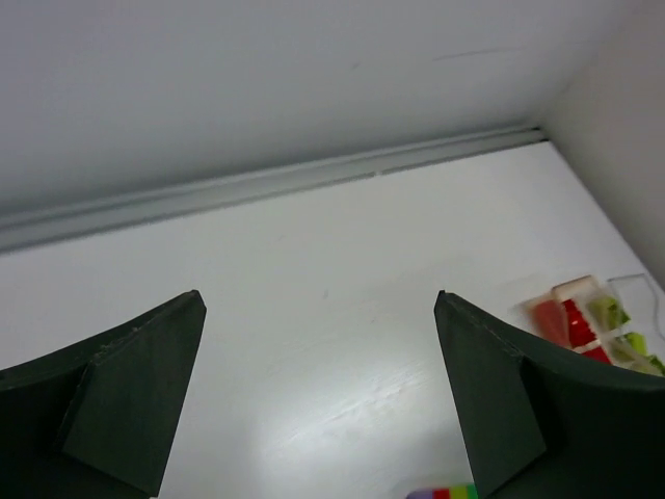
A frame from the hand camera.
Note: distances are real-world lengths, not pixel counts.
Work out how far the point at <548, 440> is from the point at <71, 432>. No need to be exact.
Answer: 3 in
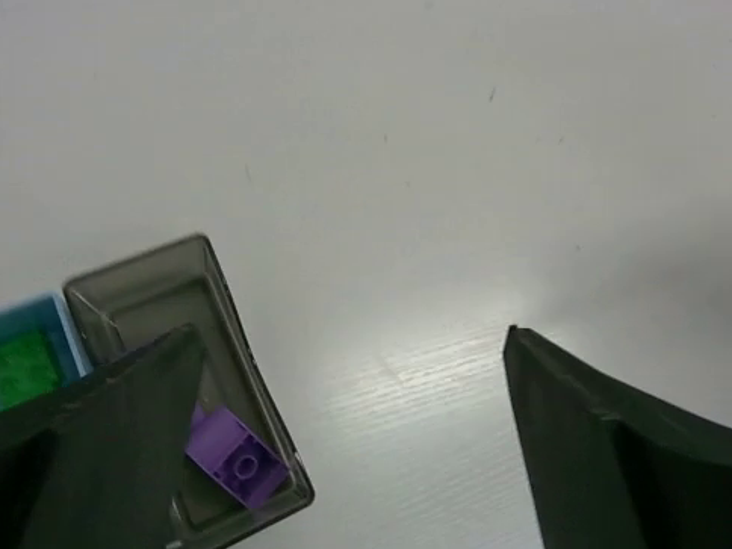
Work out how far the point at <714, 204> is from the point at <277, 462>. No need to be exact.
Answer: 16 in
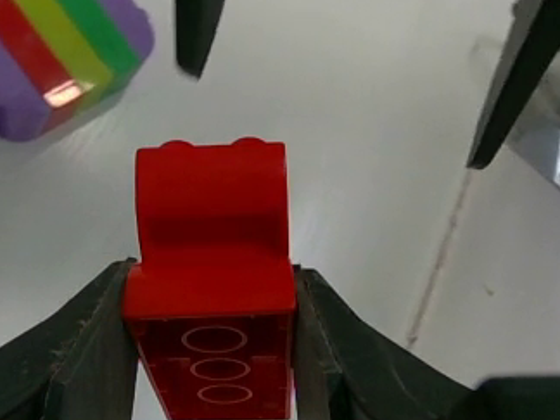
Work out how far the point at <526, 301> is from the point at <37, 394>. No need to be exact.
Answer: 18 in
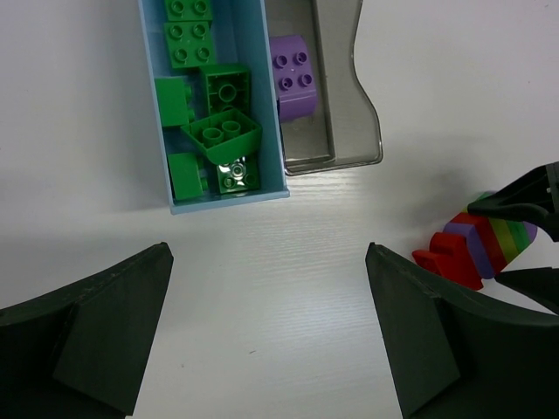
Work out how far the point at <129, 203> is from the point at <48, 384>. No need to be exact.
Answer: 8 in
